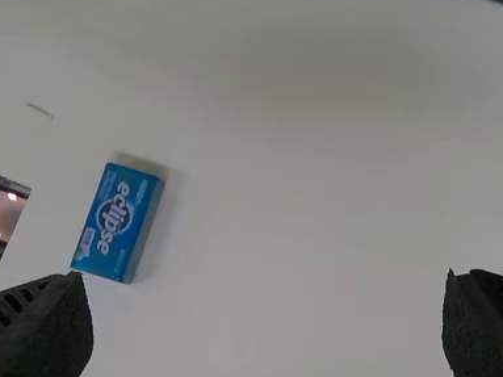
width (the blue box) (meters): 0.040
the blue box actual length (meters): 0.075
